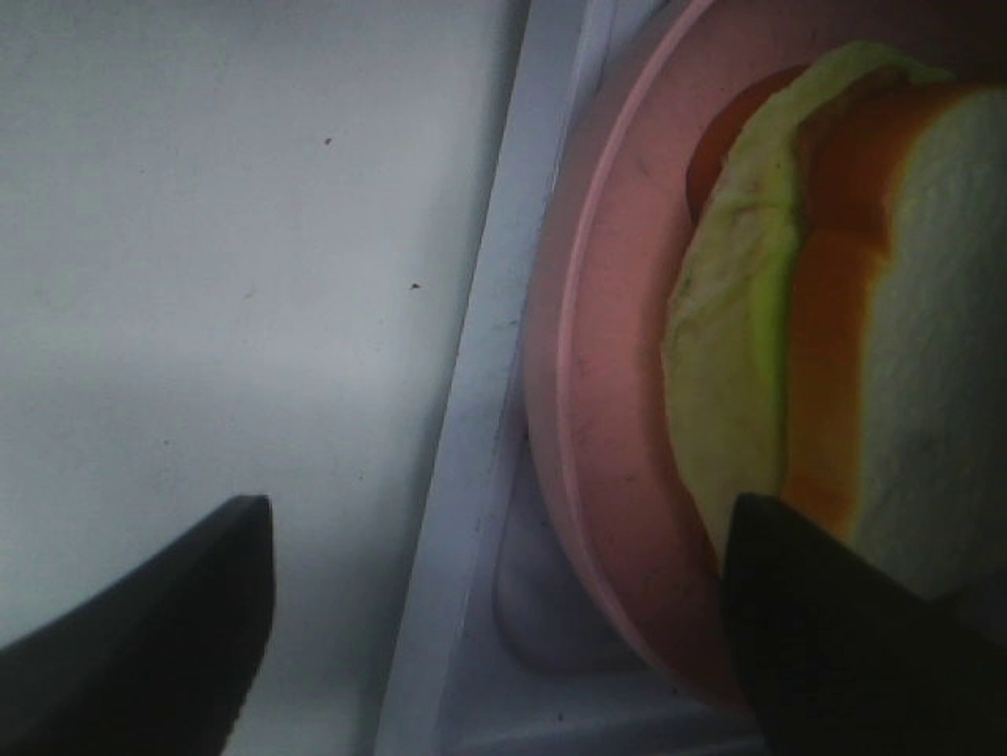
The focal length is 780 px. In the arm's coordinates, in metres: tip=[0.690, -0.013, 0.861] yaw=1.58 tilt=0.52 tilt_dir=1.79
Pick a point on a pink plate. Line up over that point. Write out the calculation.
Pink plate: pixel (617, 229)
Going straight down, the gripper lands at: (289, 364)
Error right in the picture ≈ 0.065 m
Error up in the picture ≈ 0.040 m
Picture right, in the arm's axes = (cos(yaw), sin(yaw)) = (cos(1.58), sin(1.58)) = (-0.009, 1.000)
Picture up, in the arm's axes = (-sin(yaw), cos(yaw)) = (-1.000, -0.009)
Move = error right × picture right + error up × picture up = 0.065 × (-0.009, 1.000) + 0.040 × (-1.000, -0.009) = (-0.041, 0.065) m
Target = tip + move = (0.690, -0.013) + (-0.041, 0.065) = (0.649, 0.052) m
Length of the move = √((-0.041)² + 0.065²) = 0.077 m
Lined up already (within 0.02 m)? 0.077 ≥ 0.02, so no
